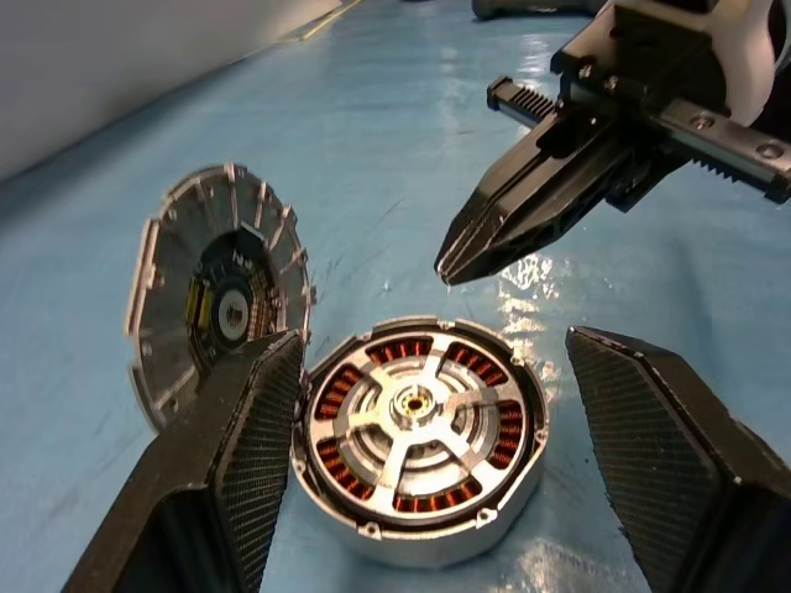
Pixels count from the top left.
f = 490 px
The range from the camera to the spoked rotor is 18.1 cm.
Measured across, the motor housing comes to 8.6 cm.
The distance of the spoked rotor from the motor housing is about 4.1 cm.
